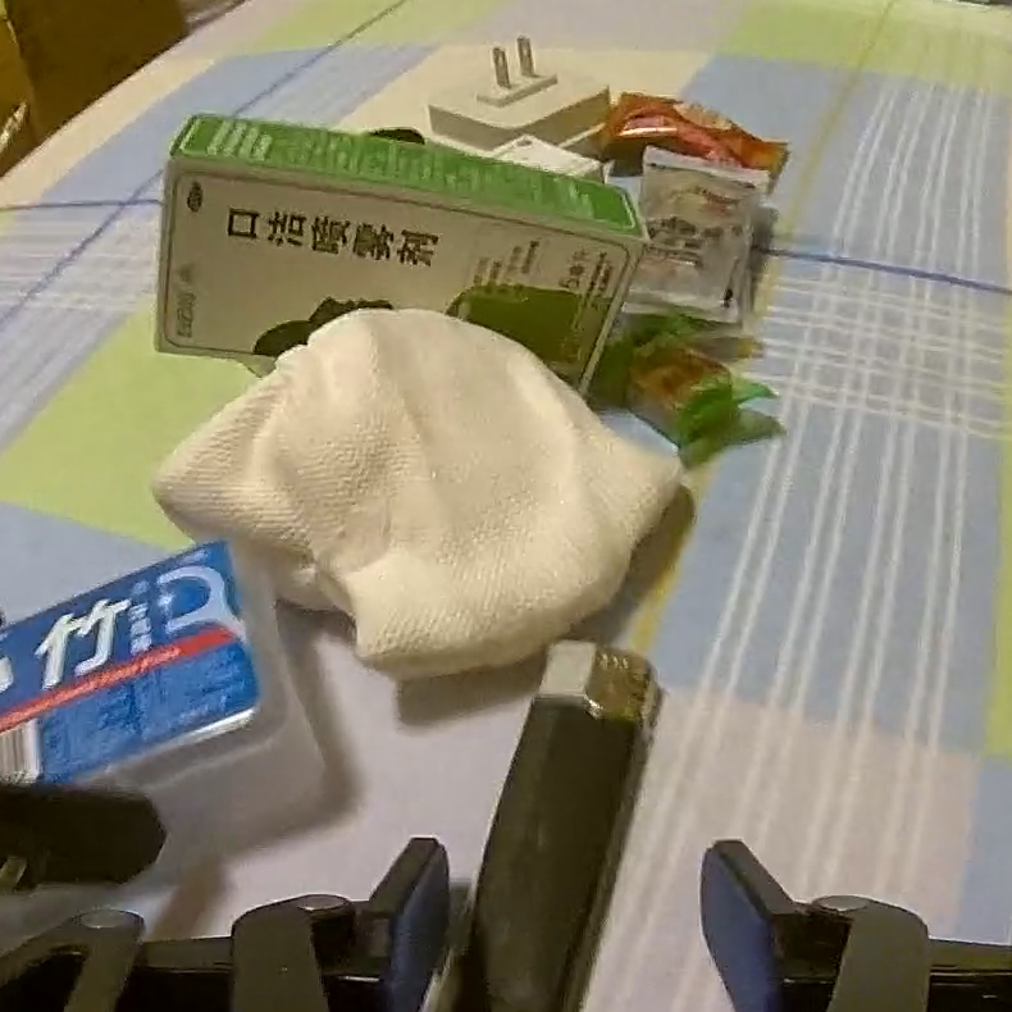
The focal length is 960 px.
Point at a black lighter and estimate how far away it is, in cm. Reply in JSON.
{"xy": [563, 812], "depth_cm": 17.2}
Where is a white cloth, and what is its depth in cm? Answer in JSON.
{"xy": [414, 478], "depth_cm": 18.5}
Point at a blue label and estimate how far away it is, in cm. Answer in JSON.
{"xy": [136, 662], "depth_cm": 17.0}
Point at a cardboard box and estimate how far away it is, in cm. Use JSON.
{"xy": [286, 223], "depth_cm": 19.9}
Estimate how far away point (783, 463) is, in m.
0.234
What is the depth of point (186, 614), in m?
0.177
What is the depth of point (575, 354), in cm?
23.6
